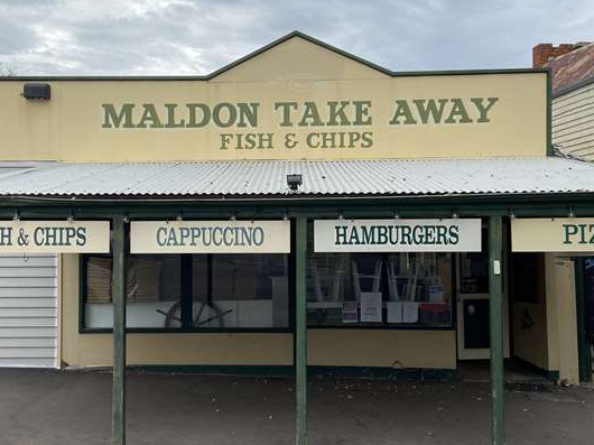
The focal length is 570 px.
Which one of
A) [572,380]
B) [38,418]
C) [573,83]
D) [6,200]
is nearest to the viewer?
[6,200]

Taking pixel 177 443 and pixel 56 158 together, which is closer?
pixel 177 443

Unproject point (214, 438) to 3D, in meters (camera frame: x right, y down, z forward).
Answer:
(-0.91, 2.38, 6.19)

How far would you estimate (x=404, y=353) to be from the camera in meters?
9.12

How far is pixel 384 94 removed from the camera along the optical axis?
9372mm

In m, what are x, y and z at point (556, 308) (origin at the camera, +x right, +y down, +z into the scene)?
(4.04, 1.35, 9.24)

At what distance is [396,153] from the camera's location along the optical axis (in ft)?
30.5

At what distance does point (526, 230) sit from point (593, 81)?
34.8ft

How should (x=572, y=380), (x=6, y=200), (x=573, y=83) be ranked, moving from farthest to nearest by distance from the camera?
(x=573, y=83), (x=572, y=380), (x=6, y=200)

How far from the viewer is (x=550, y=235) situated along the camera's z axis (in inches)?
224

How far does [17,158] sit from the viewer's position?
917 centimetres

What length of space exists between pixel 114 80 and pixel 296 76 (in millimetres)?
2985

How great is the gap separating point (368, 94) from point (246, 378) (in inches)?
194

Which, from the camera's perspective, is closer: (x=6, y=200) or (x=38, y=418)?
(x=6, y=200)

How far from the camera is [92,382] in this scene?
27.7ft

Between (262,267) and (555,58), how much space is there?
604 inches

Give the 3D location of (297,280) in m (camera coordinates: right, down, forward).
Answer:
(0.00, 0.59, 5.81)

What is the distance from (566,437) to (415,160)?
14.1 ft

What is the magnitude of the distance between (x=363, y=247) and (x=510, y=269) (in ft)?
18.6

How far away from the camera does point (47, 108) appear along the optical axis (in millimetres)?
9196

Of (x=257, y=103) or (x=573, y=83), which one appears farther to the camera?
(x=573, y=83)

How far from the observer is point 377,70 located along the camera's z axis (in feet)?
30.8

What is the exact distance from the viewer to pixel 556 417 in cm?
741
